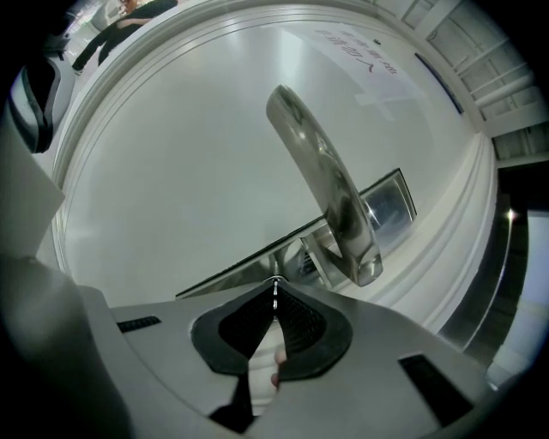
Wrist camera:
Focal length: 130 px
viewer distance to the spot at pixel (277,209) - 13 cm
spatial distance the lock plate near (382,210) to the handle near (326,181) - 11 cm
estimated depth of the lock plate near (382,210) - 12 cm
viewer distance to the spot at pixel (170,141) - 13 cm
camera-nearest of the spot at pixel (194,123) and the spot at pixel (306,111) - The spot at pixel (306,111)
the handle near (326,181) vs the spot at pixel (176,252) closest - The handle near (326,181)
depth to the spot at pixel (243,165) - 13 cm
